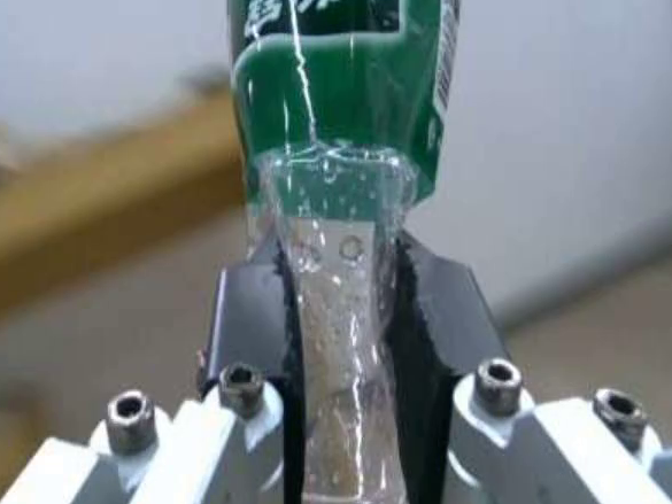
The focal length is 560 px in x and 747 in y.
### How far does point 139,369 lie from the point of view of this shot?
5.2 ft

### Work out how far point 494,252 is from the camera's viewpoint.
6.0 ft

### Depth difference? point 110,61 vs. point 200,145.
1.0 ft

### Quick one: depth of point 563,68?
6.1 ft

